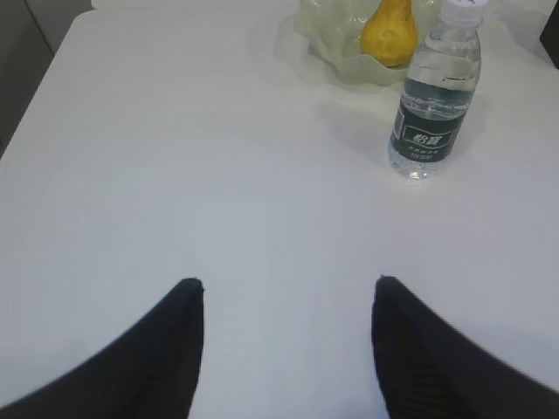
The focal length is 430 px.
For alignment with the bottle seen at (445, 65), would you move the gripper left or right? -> right
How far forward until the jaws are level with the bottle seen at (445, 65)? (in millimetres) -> approx. 251 millimetres
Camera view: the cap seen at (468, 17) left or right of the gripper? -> right
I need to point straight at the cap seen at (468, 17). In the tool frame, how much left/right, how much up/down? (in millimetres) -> right by 130 millimetres, up by 80 millimetres
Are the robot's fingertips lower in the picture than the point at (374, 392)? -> no
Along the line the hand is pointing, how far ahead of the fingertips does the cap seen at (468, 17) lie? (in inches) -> approx. 9.2 inches
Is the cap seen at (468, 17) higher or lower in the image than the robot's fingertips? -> higher
